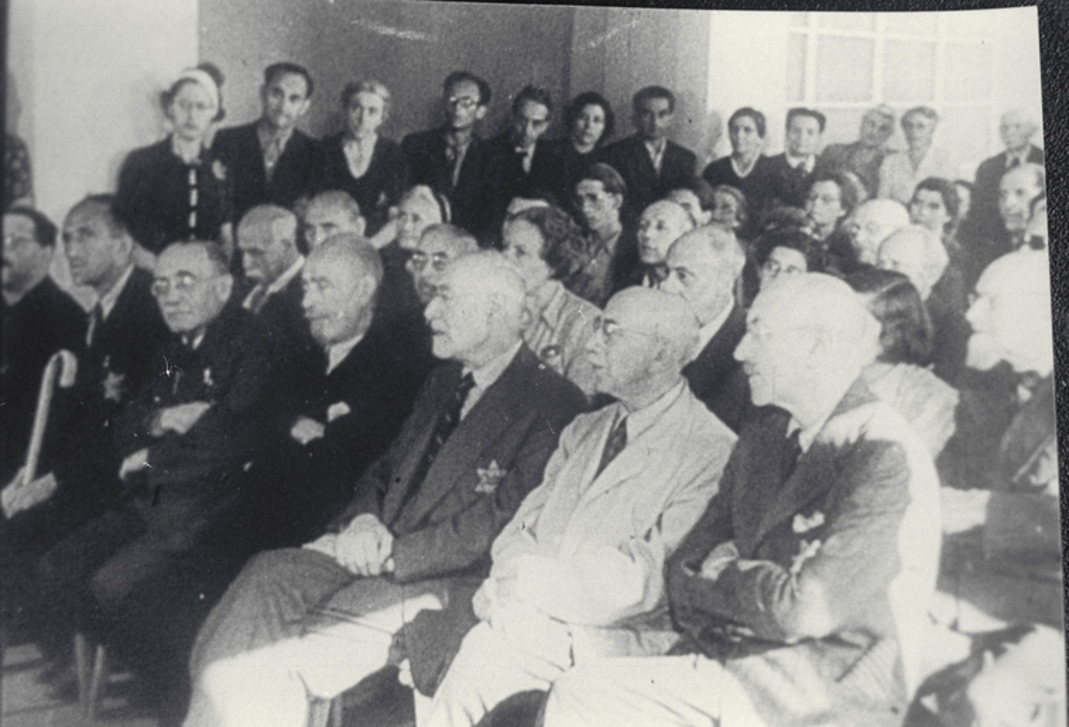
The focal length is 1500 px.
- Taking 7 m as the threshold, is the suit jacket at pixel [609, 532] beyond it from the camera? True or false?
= false
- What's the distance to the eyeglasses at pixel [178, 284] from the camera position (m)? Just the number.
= 3.40
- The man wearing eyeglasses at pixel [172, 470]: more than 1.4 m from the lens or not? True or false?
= true
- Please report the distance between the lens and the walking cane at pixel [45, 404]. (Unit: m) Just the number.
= 3.36
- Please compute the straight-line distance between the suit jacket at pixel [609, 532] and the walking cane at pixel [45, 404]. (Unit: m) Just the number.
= 1.29
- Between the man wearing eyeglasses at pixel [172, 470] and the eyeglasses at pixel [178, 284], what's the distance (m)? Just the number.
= 0.42
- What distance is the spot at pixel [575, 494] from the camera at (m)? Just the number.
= 3.40
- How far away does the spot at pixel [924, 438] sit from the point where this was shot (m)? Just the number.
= 3.39
